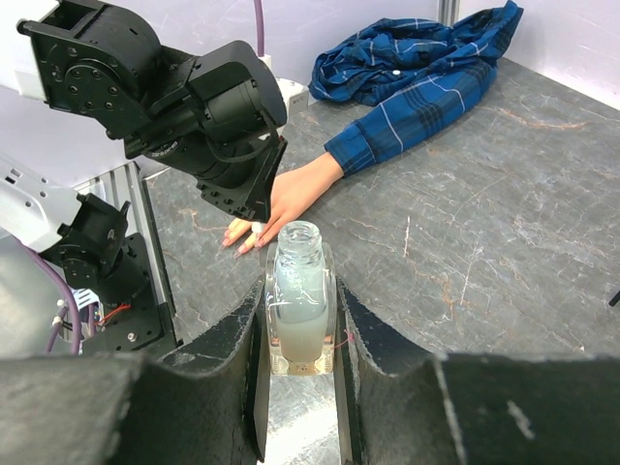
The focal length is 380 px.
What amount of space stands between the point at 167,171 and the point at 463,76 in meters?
0.534

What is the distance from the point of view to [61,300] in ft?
1.758

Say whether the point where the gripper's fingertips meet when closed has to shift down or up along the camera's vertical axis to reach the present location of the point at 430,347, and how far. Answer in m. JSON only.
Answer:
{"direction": "down", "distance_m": 0.099}

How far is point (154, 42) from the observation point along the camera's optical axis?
28.0cm

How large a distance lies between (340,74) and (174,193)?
1.204 ft

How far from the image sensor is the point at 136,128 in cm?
28.3

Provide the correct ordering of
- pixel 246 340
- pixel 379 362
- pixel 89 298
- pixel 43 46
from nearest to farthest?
pixel 379 362 → pixel 246 340 → pixel 43 46 → pixel 89 298

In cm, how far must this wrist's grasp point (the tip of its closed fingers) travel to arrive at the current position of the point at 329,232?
37.8

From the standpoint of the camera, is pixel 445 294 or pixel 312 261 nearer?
pixel 312 261

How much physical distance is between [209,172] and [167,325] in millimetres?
231

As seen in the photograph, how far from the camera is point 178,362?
78 millimetres

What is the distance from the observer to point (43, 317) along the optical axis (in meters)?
0.528

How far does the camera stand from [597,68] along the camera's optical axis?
0.587 m

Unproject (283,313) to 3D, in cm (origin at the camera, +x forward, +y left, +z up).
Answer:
(10.8, 0.7, -2.3)

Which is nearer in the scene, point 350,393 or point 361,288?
point 350,393

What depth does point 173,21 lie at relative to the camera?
613mm

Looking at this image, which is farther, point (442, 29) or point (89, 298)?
point (442, 29)

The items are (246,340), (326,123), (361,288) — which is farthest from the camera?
(326,123)

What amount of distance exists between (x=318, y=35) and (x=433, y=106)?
11.74 inches

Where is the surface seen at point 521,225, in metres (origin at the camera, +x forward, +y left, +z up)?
(0.469, -0.266, 0.010)

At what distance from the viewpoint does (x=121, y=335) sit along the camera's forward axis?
472mm

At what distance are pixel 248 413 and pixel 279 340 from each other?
21 mm

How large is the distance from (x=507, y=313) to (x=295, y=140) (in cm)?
43.7

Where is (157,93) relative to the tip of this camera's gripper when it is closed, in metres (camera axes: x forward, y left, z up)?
(0.128, 0.109, 0.124)

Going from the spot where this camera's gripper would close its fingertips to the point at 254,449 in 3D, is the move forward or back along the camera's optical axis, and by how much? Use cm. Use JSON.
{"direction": "back", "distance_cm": 4.4}

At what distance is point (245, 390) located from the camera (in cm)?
10.1

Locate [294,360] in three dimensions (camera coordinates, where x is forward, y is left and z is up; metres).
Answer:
(0.116, 0.004, -0.039)
